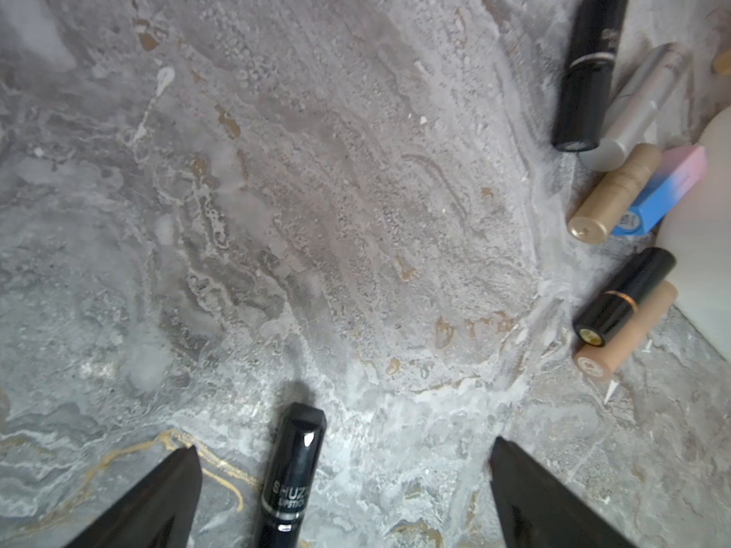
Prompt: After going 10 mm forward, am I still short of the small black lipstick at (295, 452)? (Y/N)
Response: Y.

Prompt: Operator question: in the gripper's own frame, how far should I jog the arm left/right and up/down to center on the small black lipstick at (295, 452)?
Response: Left: 20 mm; down: 27 mm.

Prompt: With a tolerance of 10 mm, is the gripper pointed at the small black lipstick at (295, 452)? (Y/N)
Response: N.

